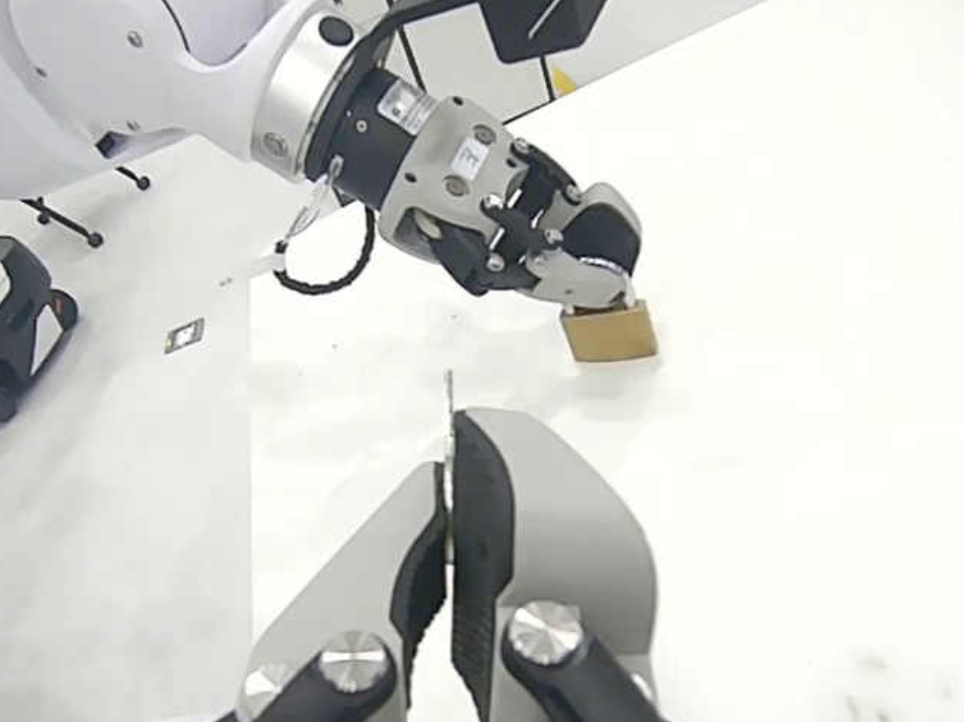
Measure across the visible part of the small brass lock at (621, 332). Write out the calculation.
Physical span: about 4.3 cm
Edges: (568, 342), (653, 326)
Apparent span = sqrt((653 - 568)^2 + (342 - 326)^2) = 86 px
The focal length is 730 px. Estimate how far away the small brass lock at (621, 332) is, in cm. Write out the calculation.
Distance = focal length * physical span / apparent span = 730 * 4.3 / 86 = 36.5 cm
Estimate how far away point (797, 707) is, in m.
0.24
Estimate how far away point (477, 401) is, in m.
0.41
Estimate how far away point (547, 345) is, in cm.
41.9
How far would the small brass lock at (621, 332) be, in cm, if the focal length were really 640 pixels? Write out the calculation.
Distance = focal length * physical span / apparent span = 640 * 4.3 / 86 = 32.0 cm
